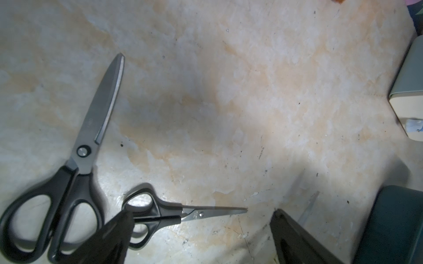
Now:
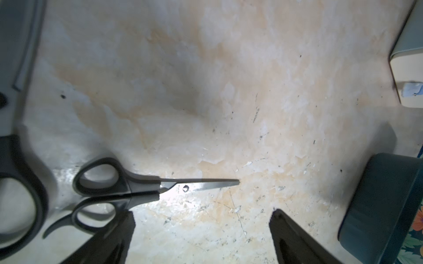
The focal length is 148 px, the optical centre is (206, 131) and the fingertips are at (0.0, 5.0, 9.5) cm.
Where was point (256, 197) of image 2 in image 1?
[263, 225]
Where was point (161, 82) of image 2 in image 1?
[187, 131]
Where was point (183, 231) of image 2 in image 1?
[198, 252]
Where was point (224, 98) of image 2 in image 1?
[234, 140]
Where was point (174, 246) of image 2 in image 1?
out of view
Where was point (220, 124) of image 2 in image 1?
[231, 161]
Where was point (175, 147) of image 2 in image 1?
[195, 180]
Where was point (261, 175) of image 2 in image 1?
[267, 204]
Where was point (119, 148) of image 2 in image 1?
[154, 181]
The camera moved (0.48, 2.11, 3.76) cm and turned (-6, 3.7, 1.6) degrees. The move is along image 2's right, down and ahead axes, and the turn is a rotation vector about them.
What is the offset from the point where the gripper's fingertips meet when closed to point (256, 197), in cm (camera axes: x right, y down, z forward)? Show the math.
In image 1: (263, 225)
Lens distortion: small
With the camera's turn undone = (263, 225) rotated by (6, -3.7, -1.6) degrees = (252, 201)
Shift in x = 252 - 256 = -4 px, too small to triangulate
Estimated depth ≈ 19.1 cm
Right of the camera ≈ 6.5 cm
Down from the camera ≈ 8.0 cm
From the fingertips = (right, down, depth) - fingertips = (6.5, 8.0, 19.1) - (0.0, 5.0, 9.5) = (6.5, 3.0, 9.6) cm
Is that point where the fingertips would close? no
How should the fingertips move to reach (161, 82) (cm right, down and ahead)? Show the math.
In image 1: (187, 131)
Lens distortion: small
With the camera's turn undone = (187, 131) rotated by (6, -3.7, -1.6) degrees = (177, 116)
Shift in y = 116 - 82 = 34 px
Pixels from centre = 116 - 131 = -15 px
Depth = (focal length × move down - pixels from centre × move ahead) / shift = (148 × 2.11 - (-15) × 3.76) / 34 = (312.28 - (-56.4)) / 34 = 368.68 / 34 = 10.8 cm
Right of the camera ≈ -3.3 cm
Down from the camera ≈ -3.4 cm
From the fingertips = (right, down, depth) - fingertips = (-3.3, -3.4, 10.8) - (0.0, 5.0, 9.5) = (-3.3, -8.4, 1.3) cm
Is that point where the fingertips would close? no
